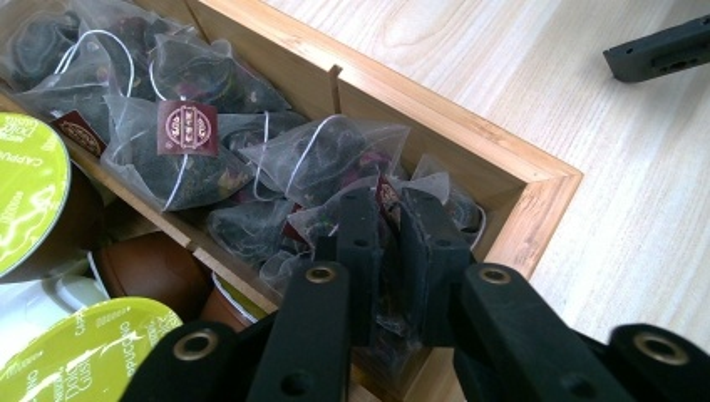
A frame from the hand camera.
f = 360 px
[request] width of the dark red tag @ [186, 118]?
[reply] My estimate is 2.0 cm.
